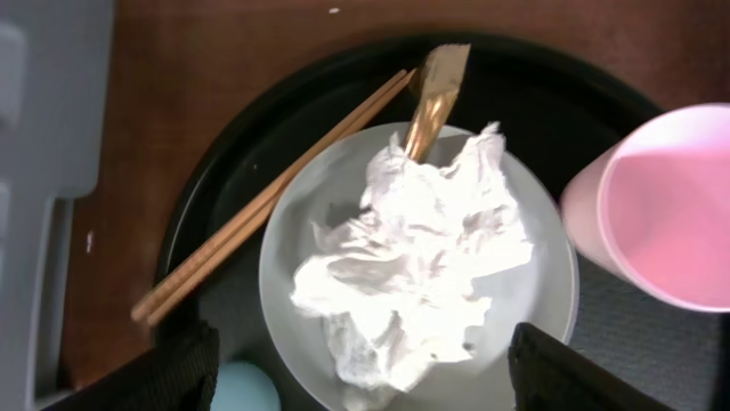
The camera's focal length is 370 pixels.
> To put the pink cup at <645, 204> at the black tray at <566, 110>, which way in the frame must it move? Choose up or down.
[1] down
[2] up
[2] up
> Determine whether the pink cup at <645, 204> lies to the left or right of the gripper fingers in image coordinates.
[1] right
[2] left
[1] right
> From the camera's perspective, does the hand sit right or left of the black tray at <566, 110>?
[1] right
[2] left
[2] left
